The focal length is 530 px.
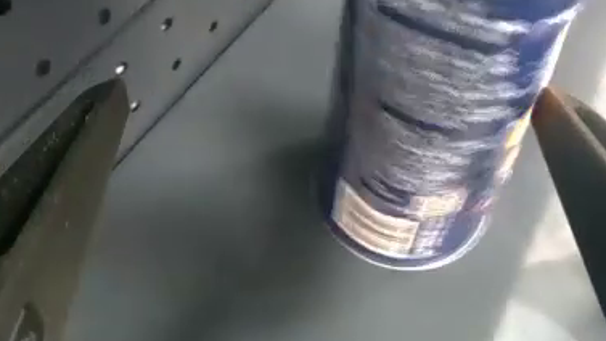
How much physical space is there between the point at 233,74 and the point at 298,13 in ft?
0.149

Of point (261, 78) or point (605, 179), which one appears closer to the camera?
point (605, 179)

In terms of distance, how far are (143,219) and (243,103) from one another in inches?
2.44

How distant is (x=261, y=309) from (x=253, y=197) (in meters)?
0.041

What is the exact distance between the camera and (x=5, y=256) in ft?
0.252

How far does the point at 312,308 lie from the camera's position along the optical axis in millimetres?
182

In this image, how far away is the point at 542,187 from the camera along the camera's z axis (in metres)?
0.208

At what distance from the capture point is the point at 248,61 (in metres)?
0.227

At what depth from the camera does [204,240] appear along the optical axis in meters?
0.190

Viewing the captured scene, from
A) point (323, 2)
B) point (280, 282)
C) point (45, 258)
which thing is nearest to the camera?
point (45, 258)

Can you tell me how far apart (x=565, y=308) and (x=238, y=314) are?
11.3 centimetres

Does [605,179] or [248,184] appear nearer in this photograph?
[605,179]

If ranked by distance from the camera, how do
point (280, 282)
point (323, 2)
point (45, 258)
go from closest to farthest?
1. point (45, 258)
2. point (280, 282)
3. point (323, 2)

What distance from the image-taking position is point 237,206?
196 millimetres

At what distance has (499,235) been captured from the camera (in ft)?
0.650

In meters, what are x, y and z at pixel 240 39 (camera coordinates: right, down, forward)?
(-0.028, -0.060, 0.233)

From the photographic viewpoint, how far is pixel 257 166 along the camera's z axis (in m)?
0.204

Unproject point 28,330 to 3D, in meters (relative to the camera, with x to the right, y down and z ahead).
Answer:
(-0.042, 0.024, 0.080)

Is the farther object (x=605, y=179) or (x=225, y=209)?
(x=225, y=209)

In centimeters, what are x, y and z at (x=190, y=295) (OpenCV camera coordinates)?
(-3.8, 4.2, 18.1)

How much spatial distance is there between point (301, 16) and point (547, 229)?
13.7 centimetres

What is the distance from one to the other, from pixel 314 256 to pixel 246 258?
2.4 cm

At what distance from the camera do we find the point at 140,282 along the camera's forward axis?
0.596 feet
